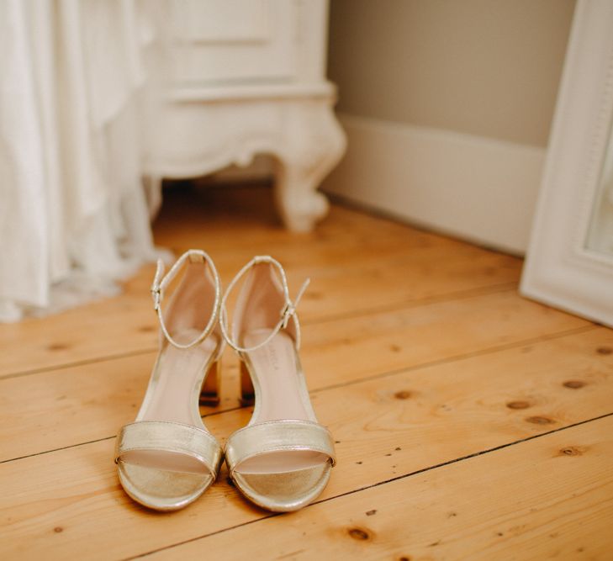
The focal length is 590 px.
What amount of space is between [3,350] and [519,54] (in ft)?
4.02

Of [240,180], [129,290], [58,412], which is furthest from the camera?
[240,180]

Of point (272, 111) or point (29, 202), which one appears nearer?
point (29, 202)

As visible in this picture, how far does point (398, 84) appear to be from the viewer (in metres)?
1.68

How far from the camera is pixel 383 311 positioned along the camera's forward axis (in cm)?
112

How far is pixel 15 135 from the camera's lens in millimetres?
944

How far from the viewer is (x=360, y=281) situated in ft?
4.16

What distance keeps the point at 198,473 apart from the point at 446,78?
49.8 inches

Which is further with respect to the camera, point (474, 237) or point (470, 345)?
point (474, 237)

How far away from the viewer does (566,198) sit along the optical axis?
1.11 metres

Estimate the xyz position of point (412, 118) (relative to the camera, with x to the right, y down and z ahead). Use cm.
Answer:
(30, -45, 166)

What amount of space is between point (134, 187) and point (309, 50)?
20.6 inches

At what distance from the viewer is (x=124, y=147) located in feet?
3.95

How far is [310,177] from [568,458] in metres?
0.97

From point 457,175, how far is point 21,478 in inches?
48.6

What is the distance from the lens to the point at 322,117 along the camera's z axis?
1438mm

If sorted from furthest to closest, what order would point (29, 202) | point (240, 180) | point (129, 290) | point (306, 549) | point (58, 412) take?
1. point (240, 180)
2. point (129, 290)
3. point (29, 202)
4. point (58, 412)
5. point (306, 549)

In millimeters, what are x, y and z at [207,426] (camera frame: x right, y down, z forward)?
(-126, 184, 750)

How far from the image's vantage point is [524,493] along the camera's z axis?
65cm

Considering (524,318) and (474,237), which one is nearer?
(524,318)

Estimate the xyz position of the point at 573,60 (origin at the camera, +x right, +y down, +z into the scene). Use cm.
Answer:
(48, -39, 106)

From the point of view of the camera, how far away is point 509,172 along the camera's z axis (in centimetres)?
141

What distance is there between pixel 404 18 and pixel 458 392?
3.86 feet
